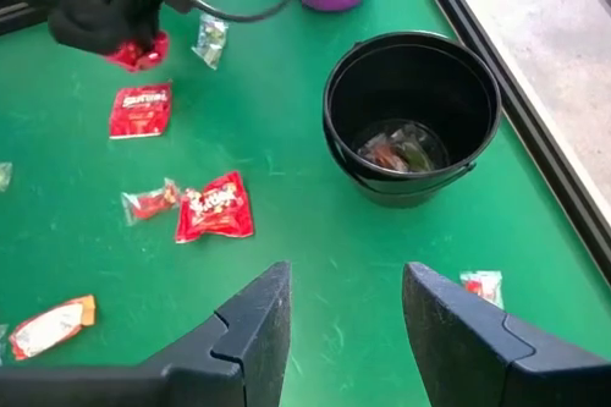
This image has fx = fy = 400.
How far apart sideways are the gripper tips and the black bucket seen at (x=409, y=78), and in what direction in cm? Format: JSON Count right as positive. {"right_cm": 8.0}
For alignment with the shiny red candy packet seen at (x=214, y=208), what lateral step should the arm take in cm? Format: JSON Use signs: + is right. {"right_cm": -12.4}
What's the range from the camera to the black bucket seen at (x=409, y=78) in cm? Format: JSON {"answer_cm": 40.0}
Looking down the gripper's axis, how far ahead of the tips is the shiny red candy packet seen at (x=214, y=208) in cm? Format: JSON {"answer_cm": 30.6}
